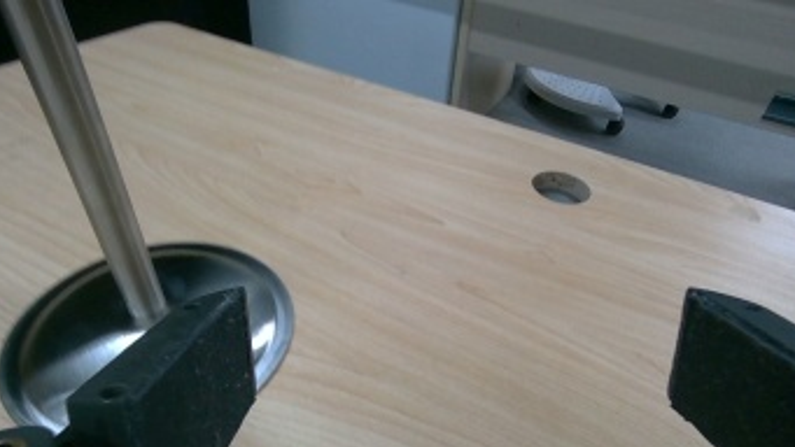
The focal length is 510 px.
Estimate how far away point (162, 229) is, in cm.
34.5
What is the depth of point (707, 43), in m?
1.197
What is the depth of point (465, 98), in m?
1.637
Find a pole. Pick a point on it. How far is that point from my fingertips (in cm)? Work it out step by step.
Where the fingertips would meet: pixel (458, 308), depth ≈ 11.2 cm
Pole: pixel (82, 140), depth ≈ 19.9 cm
Forward = object depth - fingertip depth = 19.9 - 11.2 = 8.7 cm
Right of the fingertips ≈ -14.2 cm
Down from the fingertips ≈ -6.1 cm
Straight-line distance = √(forward² + right² + down²) = √(8.7² + (-14.2)² + (-6.1)²) = 17.7 cm
